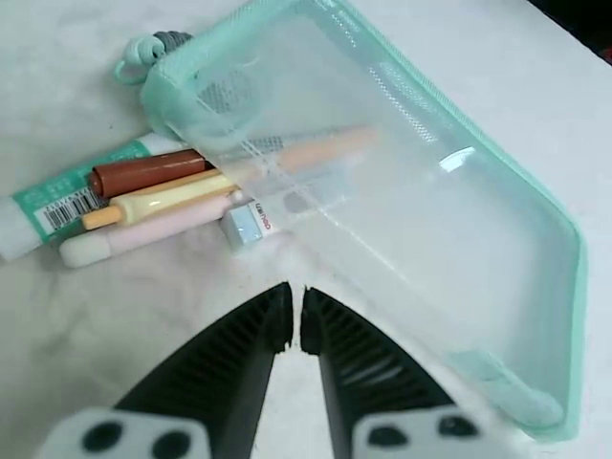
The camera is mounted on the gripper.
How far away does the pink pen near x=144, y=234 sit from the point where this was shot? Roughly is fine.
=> Around 6 inches.
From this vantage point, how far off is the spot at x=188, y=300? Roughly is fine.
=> It's 7 inches away.
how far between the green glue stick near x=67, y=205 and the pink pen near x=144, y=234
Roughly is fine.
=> They're about 1 inch apart.
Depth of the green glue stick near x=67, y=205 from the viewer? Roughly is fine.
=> Its depth is about 6 inches.
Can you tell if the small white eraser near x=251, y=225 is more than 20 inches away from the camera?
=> no
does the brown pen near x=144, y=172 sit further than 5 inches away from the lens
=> yes
